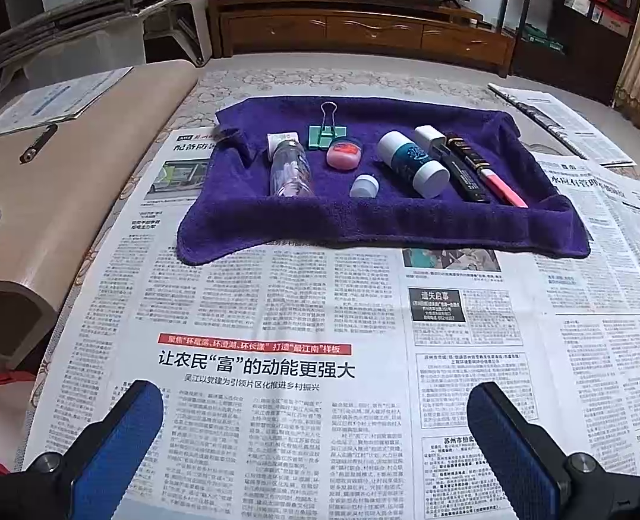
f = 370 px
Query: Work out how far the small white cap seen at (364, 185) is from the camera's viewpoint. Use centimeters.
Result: 31.6 centimeters.
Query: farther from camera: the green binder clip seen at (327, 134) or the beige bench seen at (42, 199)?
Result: The green binder clip.
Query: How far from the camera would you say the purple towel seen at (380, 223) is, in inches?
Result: 11.4 inches.
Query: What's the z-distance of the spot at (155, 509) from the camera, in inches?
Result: 6.3 inches.
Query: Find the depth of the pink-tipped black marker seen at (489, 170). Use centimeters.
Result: 36.6 centimeters.
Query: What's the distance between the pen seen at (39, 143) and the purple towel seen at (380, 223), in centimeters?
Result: 41.8 centimeters.
